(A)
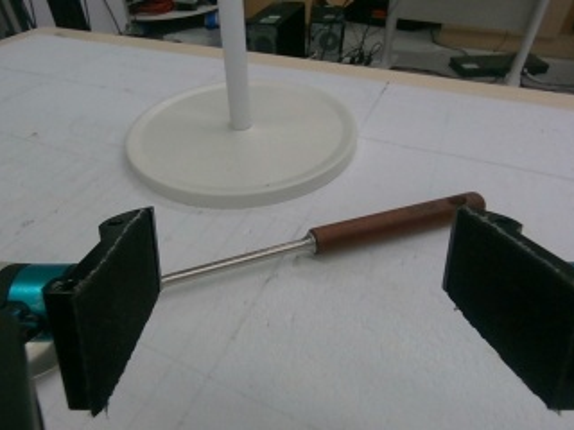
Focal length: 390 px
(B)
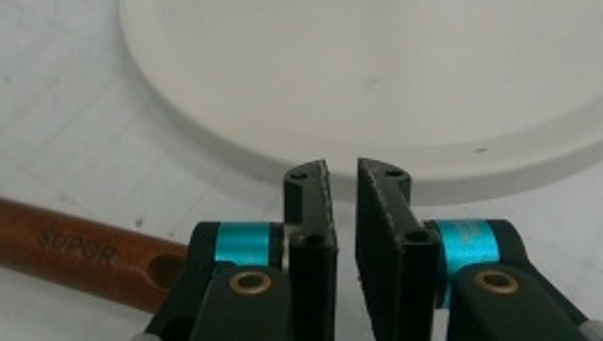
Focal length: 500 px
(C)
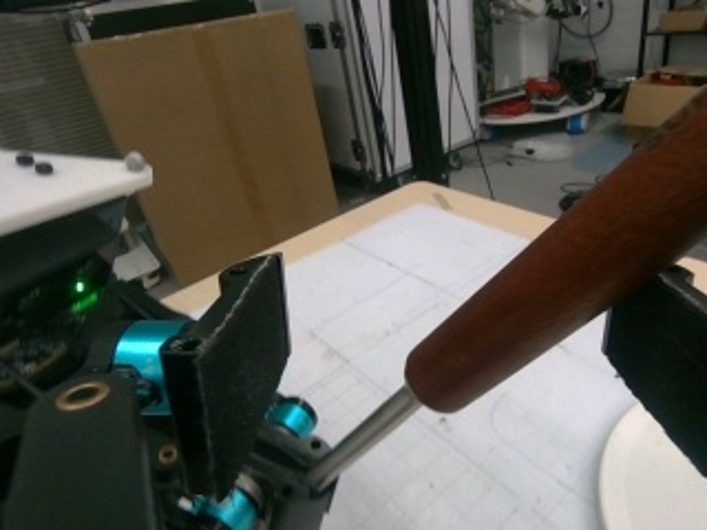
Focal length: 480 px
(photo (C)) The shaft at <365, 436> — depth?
135mm
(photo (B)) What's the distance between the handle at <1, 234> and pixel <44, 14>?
114mm
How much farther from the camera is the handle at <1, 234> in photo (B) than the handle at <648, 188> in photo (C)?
60mm
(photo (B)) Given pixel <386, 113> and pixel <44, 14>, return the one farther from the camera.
pixel <44, 14>
